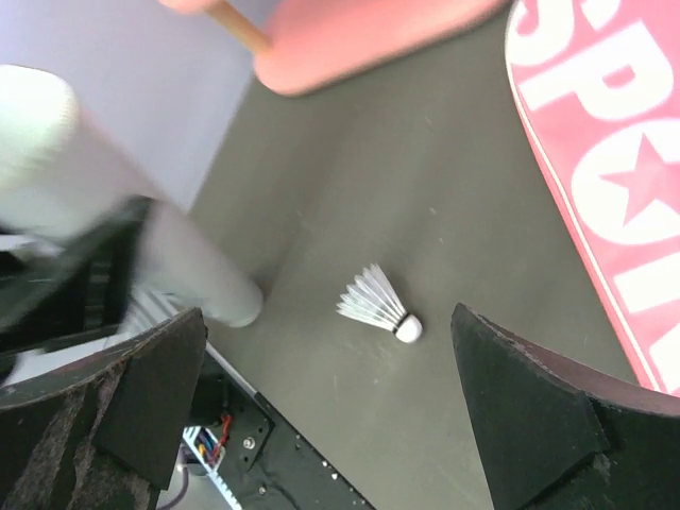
I need the actual distance from the surface at (506,292) to the surface at (616,470), not the on-screen one.
327mm.
Work out how far the surface at (52,146) is from the surface at (286,81).
447mm.
Estimate, in the real 3D scene, the distance from the surface at (20,443) to the surface at (267,262).
498mm.
Find the depth of the surface at (267,262).
555mm.
